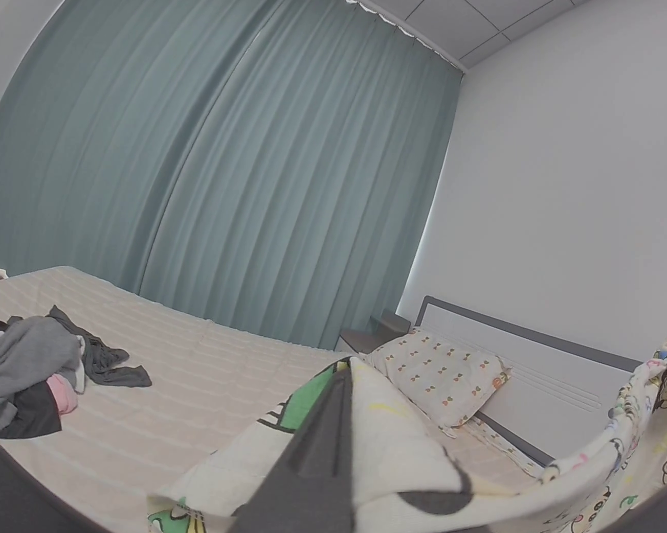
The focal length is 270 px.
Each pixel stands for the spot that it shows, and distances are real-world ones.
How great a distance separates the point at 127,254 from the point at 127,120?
79.1 centimetres

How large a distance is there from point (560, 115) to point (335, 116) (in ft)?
4.483

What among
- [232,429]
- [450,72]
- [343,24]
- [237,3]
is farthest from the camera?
[450,72]

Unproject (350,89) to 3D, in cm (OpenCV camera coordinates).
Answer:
(10.0, -123.0, 159.4)

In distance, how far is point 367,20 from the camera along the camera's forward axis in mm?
1551

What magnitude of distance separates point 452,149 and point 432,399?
1.760 metres

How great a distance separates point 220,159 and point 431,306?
5.066 ft

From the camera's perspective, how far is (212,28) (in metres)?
1.242

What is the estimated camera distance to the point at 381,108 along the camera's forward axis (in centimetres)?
167.8

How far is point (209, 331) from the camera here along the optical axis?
113.0 cm

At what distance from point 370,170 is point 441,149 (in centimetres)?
68.2

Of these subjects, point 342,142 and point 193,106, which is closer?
point 193,106

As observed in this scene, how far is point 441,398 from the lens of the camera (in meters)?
0.959

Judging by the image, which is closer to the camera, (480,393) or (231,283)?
(480,393)

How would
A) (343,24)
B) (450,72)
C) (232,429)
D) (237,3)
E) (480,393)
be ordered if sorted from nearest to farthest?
(232,429) < (480,393) < (237,3) < (343,24) < (450,72)

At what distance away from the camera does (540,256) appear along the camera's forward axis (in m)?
0.976

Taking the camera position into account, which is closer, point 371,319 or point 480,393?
point 480,393

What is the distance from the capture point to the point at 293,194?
62.04 inches

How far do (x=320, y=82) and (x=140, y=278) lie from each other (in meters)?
1.675

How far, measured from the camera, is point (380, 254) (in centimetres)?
183.0

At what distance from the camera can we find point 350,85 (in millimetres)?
1590

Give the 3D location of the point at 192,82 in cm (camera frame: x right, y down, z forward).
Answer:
(-88.8, -108.8, 128.0)

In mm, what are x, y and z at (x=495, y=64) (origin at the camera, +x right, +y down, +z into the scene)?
(1274, -1584, 1493)
